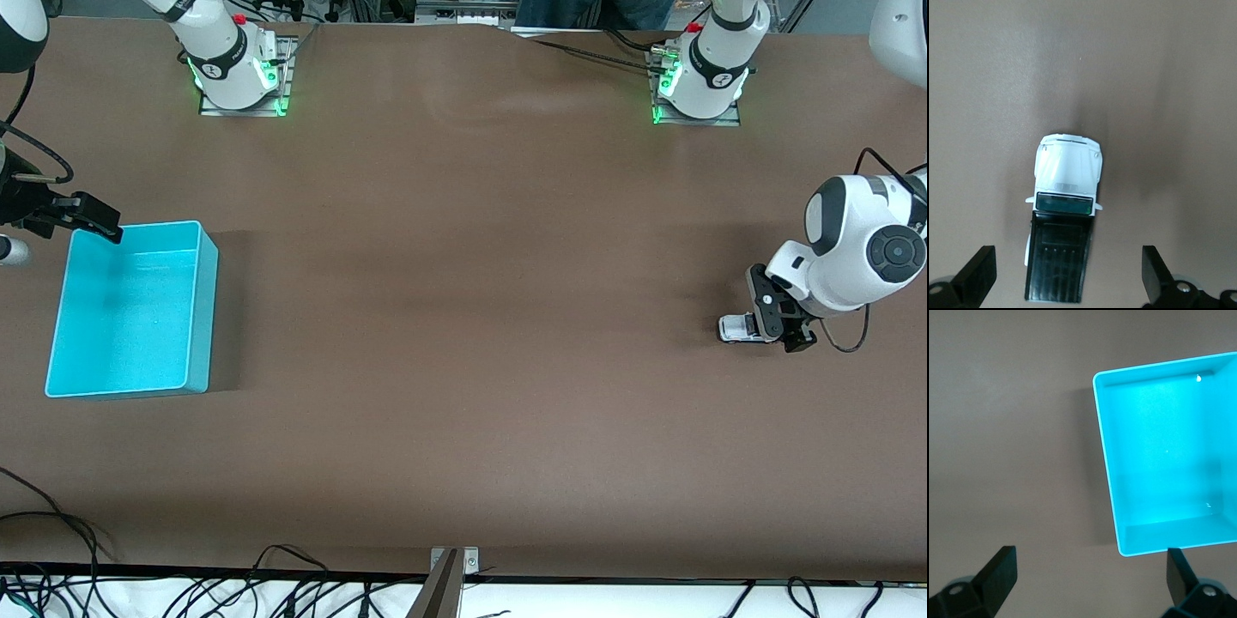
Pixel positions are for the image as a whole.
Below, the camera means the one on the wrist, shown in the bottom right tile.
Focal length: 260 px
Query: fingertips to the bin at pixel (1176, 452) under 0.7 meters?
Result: Yes
